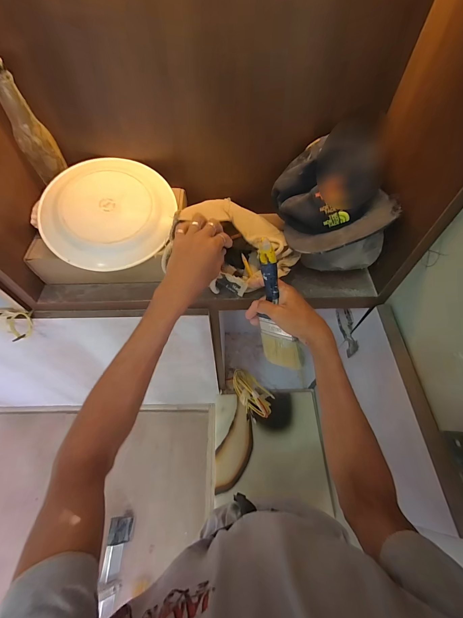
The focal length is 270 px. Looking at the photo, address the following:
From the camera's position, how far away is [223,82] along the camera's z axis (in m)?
0.462

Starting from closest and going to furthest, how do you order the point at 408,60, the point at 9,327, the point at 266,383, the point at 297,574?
the point at 297,574, the point at 408,60, the point at 9,327, the point at 266,383

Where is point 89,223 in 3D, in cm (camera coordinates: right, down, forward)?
(-24.2, -14.6, 45.4)

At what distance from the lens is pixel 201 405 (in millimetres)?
1077

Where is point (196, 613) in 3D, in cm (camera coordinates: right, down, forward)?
(-2.8, 24.3, 21.3)

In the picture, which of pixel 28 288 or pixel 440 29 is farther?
pixel 28 288

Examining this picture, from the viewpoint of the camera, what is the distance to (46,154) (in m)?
0.470

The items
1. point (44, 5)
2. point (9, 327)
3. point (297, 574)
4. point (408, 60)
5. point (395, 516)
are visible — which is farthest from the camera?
point (9, 327)

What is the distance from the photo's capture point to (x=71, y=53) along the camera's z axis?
1.337ft

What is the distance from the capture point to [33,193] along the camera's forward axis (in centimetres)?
48.8

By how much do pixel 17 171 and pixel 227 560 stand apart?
25.15 inches

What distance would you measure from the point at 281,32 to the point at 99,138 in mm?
351

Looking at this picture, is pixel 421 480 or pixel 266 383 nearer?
pixel 421 480

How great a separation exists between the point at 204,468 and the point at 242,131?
1.059m

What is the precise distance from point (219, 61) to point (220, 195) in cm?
21.8

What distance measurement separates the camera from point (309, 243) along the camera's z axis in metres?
0.445

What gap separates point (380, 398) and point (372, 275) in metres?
0.236

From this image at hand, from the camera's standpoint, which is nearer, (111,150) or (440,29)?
(440,29)

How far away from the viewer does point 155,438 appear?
101.8cm

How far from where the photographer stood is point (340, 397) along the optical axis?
0.371 metres

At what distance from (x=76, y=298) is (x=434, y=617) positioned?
60.2cm

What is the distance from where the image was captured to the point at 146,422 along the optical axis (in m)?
1.026

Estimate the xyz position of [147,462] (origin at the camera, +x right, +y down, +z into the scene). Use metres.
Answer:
(-0.311, 0.565, 0.983)
